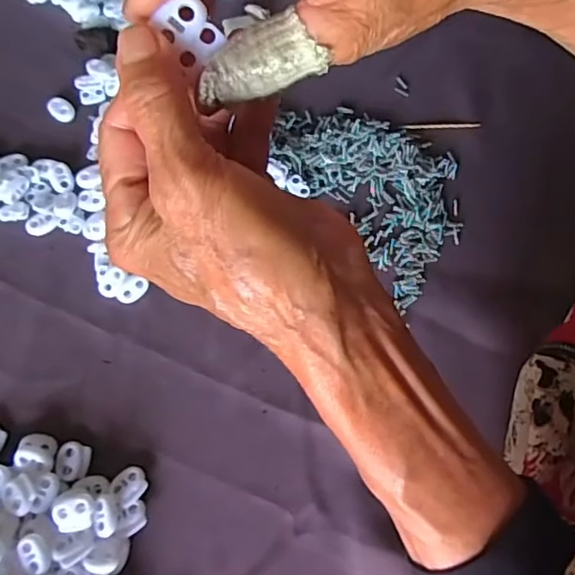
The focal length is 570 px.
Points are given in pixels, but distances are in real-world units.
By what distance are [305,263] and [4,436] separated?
0.886 ft

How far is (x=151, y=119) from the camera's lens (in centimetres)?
17.0

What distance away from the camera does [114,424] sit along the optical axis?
0.361m

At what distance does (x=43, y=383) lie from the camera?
369 mm

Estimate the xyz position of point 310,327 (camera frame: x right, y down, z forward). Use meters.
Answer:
(0.007, 0.012, 0.180)

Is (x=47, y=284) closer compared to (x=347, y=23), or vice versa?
(x=347, y=23)

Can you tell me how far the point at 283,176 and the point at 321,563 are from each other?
9.81 inches

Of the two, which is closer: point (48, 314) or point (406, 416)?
point (406, 416)

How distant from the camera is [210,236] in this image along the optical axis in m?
0.171

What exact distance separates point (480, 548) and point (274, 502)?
15.8cm

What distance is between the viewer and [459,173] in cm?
41.7

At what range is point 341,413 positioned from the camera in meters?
0.192

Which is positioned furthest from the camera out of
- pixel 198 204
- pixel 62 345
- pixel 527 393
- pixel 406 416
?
pixel 62 345

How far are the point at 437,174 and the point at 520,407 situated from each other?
0.578 feet

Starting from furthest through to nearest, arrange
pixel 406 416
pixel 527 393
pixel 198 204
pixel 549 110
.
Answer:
pixel 549 110 → pixel 527 393 → pixel 406 416 → pixel 198 204

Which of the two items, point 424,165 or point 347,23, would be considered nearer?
point 347,23

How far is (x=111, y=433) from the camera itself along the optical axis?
0.359m

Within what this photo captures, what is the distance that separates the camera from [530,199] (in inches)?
16.44

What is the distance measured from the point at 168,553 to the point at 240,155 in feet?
0.782

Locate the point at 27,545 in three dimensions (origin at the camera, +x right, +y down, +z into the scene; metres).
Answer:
(-0.140, 0.139, 0.322)

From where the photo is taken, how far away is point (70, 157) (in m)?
0.422

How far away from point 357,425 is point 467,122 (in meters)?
0.313

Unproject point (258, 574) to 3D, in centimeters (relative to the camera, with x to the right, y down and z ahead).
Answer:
(-1.6, 16.2, 33.3)
